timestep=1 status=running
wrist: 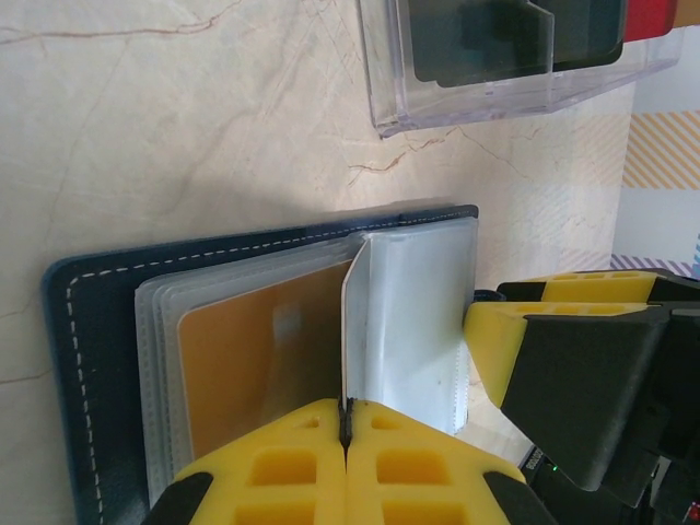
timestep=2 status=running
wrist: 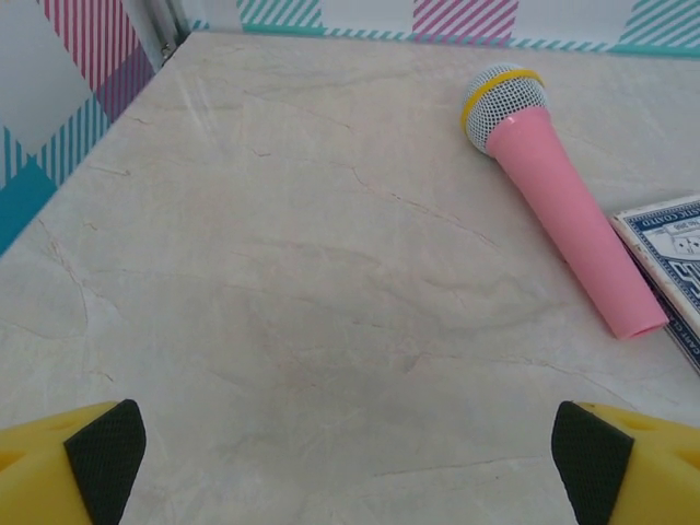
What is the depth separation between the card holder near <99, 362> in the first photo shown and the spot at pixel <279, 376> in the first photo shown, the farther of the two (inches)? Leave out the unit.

1.0

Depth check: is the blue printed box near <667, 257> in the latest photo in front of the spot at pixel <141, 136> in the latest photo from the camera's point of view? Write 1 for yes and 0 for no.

1

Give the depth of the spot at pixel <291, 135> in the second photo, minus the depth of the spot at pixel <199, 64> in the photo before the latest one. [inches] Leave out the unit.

8.8

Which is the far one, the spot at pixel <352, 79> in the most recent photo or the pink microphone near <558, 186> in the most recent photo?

spot at pixel <352, 79> in the most recent photo

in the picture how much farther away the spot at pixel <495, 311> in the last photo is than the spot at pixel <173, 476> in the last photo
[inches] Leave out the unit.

1.3

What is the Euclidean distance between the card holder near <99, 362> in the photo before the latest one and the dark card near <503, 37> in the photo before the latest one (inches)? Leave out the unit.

5.0

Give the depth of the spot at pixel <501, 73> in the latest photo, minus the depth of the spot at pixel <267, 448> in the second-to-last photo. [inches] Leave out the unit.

7.3

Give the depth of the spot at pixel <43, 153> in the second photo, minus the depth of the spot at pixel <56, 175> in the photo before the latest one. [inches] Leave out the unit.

10.8

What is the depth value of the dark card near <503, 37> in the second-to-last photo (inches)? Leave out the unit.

4.6

